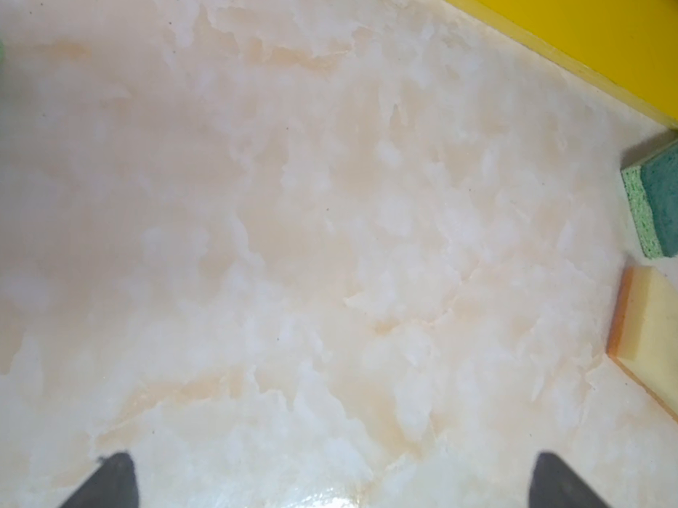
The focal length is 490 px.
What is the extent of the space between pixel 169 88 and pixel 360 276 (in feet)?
0.397

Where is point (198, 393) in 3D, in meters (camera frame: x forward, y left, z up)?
(0.203, 0.057, -0.052)

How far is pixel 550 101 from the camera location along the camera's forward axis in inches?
13.32

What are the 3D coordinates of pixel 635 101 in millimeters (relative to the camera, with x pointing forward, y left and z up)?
(385, -237, 116)

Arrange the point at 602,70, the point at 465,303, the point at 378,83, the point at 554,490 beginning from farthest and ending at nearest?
the point at 602,70 > the point at 465,303 > the point at 378,83 > the point at 554,490

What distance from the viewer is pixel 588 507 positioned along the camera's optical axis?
81 millimetres

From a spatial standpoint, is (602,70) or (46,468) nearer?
(46,468)

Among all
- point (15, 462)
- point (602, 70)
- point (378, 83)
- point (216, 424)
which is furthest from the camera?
point (602, 70)

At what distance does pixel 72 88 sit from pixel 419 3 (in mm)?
195

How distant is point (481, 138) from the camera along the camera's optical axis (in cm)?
29.8

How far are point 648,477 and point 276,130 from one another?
1.161 ft

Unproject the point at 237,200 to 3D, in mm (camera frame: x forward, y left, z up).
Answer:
(214, 45, 23)

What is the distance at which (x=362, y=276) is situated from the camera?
0.812 ft

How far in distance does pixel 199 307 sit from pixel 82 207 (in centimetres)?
5.8

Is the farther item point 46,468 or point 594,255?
point 594,255

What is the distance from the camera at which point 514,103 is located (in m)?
0.317

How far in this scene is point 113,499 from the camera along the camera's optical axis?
0.088m

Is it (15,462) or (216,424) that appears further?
(216,424)

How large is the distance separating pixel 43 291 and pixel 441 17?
0.249 m

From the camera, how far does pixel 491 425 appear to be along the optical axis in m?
0.290

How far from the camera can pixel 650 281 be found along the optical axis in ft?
1.160

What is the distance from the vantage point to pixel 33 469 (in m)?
0.172

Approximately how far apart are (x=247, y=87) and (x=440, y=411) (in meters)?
0.185
